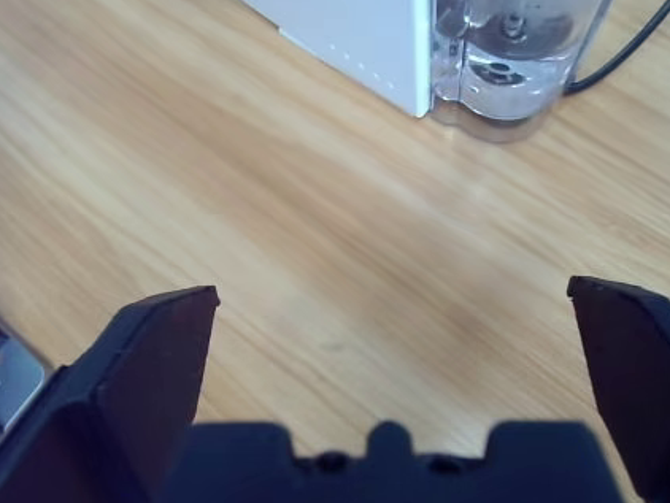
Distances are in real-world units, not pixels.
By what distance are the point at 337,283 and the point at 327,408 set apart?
7.6 centimetres

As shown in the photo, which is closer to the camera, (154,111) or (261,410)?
(261,410)

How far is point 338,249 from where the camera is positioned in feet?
0.988

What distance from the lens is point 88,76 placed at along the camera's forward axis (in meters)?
0.381

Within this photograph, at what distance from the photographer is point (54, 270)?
0.333 meters

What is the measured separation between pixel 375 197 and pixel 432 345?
0.334ft

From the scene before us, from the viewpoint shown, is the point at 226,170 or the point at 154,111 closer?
the point at 226,170

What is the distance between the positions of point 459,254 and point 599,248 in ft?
0.274

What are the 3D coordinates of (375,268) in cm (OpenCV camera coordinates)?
(2.5, 1.1, 29.3)

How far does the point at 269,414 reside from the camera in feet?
0.904

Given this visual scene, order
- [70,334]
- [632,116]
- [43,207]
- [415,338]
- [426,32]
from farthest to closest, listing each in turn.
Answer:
1. [43,207]
2. [70,334]
3. [632,116]
4. [415,338]
5. [426,32]

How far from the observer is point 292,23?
0.337 metres

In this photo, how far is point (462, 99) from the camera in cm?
28.6

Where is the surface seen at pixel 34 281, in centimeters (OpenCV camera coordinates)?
(-19.7, 2.1, 33.3)

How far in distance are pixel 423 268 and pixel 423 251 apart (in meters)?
0.011

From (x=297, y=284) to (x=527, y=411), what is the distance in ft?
0.515

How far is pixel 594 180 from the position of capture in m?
0.285

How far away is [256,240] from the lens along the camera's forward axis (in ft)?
1.029

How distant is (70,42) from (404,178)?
0.908 feet

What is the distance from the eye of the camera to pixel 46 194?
0.354m

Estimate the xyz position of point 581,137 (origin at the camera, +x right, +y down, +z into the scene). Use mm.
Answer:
(157, -73, 296)

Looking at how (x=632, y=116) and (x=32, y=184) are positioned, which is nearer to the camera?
(x=632, y=116)

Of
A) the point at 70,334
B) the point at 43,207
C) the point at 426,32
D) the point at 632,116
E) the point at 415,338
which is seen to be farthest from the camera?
the point at 43,207
